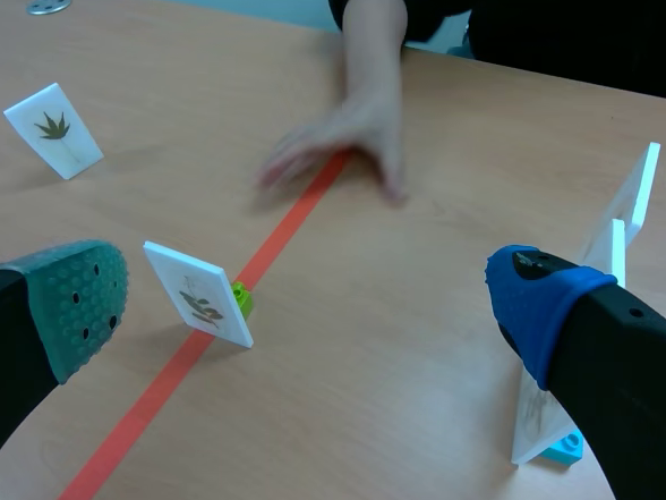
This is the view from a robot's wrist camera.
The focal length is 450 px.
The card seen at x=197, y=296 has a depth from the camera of 328 millimetres.
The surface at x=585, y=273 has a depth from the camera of 86 millimetres.
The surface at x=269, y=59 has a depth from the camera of 628 millimetres.
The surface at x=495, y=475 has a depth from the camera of 292 millimetres.
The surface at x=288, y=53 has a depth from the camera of 633 millimetres.
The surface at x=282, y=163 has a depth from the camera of 436 millimetres.
